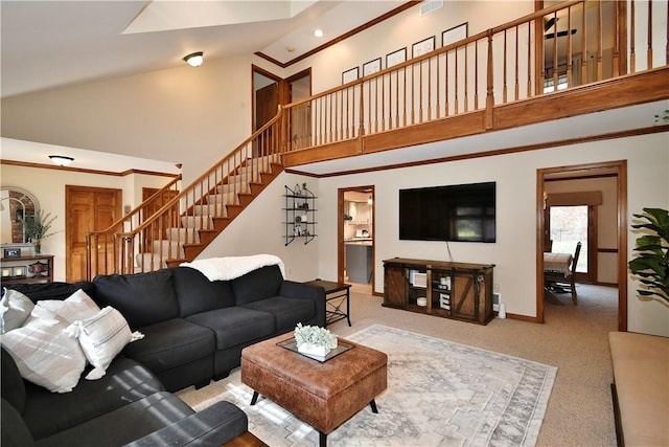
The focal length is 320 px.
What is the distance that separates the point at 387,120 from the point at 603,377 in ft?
15.3

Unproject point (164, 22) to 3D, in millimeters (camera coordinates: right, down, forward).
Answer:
(-1762, -2082, 3268)

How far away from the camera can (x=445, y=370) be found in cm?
288

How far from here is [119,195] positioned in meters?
6.76

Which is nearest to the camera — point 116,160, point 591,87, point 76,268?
point 591,87

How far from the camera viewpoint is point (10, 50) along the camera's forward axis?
8.05ft

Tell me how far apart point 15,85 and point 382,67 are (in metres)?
5.20

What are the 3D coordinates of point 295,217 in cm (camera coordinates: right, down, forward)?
(-78, -12, 627)

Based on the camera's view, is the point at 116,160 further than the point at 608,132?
Yes

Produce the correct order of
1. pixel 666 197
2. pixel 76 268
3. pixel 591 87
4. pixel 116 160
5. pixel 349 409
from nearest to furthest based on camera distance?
1. pixel 349 409
2. pixel 591 87
3. pixel 666 197
4. pixel 116 160
5. pixel 76 268

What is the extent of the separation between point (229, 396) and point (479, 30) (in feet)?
18.9

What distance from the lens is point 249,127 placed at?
6.66 meters

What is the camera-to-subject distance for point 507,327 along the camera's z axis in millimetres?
4148

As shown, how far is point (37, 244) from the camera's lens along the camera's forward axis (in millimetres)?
5484

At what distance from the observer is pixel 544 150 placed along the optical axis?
429cm

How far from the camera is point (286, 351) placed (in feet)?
7.28

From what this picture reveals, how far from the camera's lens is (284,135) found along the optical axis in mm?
5812

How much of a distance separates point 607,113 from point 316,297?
3524 mm

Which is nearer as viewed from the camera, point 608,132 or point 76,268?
point 608,132

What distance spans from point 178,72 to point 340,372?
5470 millimetres

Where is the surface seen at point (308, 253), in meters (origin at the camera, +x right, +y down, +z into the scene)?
(-0.54, 0.64, 6.62)

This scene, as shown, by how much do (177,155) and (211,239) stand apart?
1.70 m
